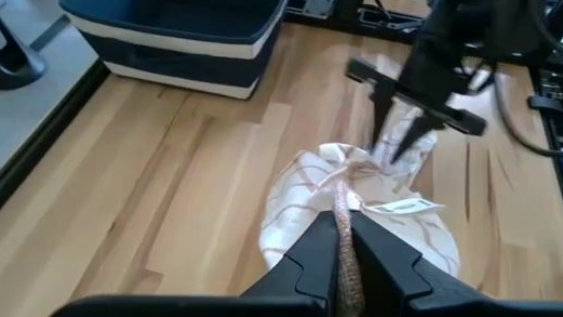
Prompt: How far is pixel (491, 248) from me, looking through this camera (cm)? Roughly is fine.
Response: 43 centimeters

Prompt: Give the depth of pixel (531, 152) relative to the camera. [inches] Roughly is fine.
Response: 21 inches

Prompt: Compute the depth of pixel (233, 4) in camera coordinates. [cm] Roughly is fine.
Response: 72 centimeters

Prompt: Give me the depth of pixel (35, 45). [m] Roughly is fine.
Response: 1.82 meters

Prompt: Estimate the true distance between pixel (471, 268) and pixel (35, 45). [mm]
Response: 2157 millimeters

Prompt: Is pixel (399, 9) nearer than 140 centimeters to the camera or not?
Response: Yep

